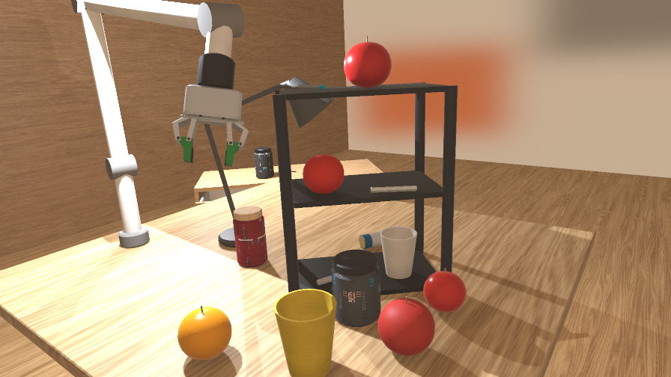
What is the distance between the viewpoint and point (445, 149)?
0.737 m

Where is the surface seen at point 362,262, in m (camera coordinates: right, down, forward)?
(0.043, 0.119, 0.694)

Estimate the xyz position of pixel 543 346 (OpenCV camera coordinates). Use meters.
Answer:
(0.307, 0.234, 0.639)

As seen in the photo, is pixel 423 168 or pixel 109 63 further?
pixel 109 63

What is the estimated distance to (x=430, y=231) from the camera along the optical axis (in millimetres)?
1095

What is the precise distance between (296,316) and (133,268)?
1.691 ft

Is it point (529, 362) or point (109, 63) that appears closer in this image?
point (529, 362)

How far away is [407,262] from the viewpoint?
82.9cm

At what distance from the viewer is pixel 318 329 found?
0.559m

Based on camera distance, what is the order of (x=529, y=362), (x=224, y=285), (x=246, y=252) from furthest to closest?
(x=246, y=252) → (x=224, y=285) → (x=529, y=362)

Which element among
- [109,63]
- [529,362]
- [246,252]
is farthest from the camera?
[109,63]

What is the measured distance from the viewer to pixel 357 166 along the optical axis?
1.979 metres

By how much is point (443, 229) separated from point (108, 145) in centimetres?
79.0

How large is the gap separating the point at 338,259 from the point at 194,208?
0.804 meters

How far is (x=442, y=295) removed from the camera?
70.8 cm

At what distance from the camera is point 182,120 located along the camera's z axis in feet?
2.145

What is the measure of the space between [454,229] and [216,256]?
1.942ft

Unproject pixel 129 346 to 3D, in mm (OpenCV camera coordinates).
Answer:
(-325, 250, 684)

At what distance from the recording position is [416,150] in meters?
0.908

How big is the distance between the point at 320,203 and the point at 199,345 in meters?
0.289

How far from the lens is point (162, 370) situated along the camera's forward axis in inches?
24.61

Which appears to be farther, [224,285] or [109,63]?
[109,63]

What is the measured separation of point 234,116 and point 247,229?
31.2 centimetres
